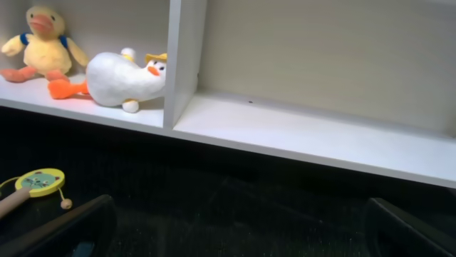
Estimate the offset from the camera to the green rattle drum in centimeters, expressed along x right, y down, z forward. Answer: (-23.7, 6.6, 29.0)
